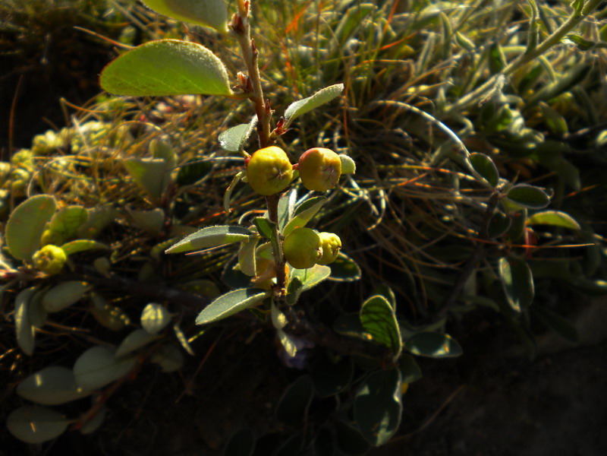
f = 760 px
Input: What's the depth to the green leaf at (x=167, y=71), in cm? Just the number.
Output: 12.4
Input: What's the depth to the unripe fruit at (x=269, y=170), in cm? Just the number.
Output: 12.5
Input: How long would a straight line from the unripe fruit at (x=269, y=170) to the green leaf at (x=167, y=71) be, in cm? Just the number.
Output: 2.3
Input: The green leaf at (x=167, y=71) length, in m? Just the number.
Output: 0.020
